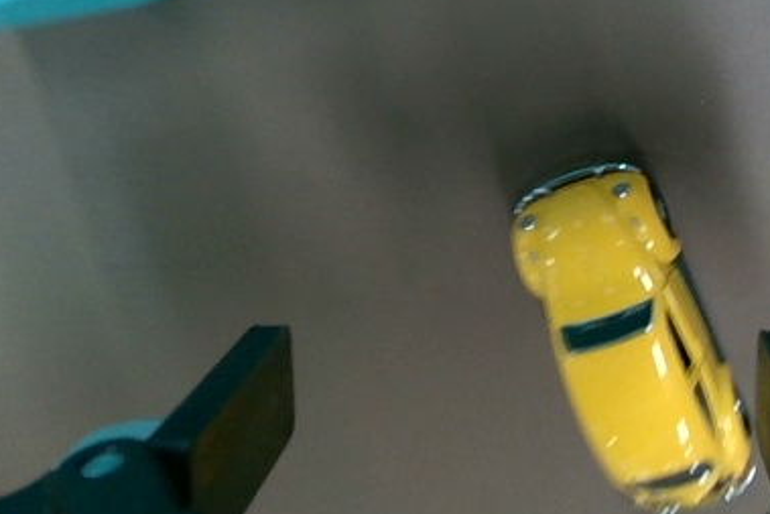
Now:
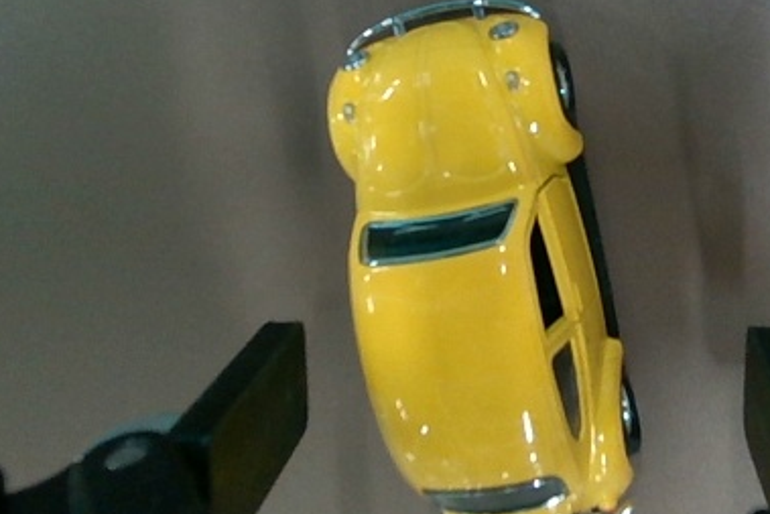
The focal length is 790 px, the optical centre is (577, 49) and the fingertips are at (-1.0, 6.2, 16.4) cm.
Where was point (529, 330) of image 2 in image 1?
[676, 378]
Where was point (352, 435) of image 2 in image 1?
[546, 444]
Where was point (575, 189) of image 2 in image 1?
[683, 276]
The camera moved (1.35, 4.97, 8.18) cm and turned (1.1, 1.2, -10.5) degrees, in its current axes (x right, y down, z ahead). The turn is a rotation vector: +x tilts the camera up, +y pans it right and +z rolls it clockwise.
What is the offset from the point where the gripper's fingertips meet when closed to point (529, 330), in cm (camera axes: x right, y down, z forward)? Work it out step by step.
Match in image 1: (676, 378)
Lens distortion: small
With the camera's turn undone = (676, 378) rotated by (-1.1, -1.2, 10.5) degrees = (597, 406)
Shift in y = 406 - 330 = 76 px
Pixels from centre = 406 - 49 = 357 px
Depth = (focal length * move down - pixels from centre * move ahead) / shift = (790 * 4.97 - 357 * 8.18) / 76 = (3926.3 - 2920.26) / 76 = 1006.04 / 76 = 13.2 cm
Right of the camera = (x - centre x) * depth / focal length = (529 - 577) * 13.2 / 790 = -0.8 cm
Down from the camera = (y - centre y) * depth / focal length = (330 - 49) * 13.2 / 790 = 4.7 cm
From the fingertips = (right, down, depth) - fingertips = (-0.8, 4.7, 13.2) - (-1.0, 6.2, 16.4) = (0.2, -1.5, -3.2) cm
Would the fingertips close on that exact spot? maybe
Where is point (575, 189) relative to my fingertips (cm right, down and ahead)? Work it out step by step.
Match in image 1: (683, 276)
Lens distortion: small
With the camera's turn undone = (683, 276) rotated by (-1.1, -1.2, 10.5) degrees = (622, 306)
Shift in y = 306 - 189 = 117 px
Pixels from centre = 306 - 49 = 257 px
Depth = (focal length * move down - pixels from centre * move ahead) / shift = (790 * 4.97 - 257 * 8.18) / 117 = (3926.3 - 2102.26) / 117 = 1824.04 / 117 = 15.6 cm
Right of the camera = (x - centre x) * depth / focal length = (575 - 577) * 15.6 / 790 = 0.0 cm
Down from the camera = (y - centre y) * depth / focal length = (189 - 49) * 15.6 / 790 = 2.8 cm
From the fingertips = (right, down, depth) - fingertips = (0.0, 2.8, 15.6) - (-1.0, 6.2, 16.4) = (1.0, -3.4, -0.8) cm
Would the fingertips close on that exact spot? no
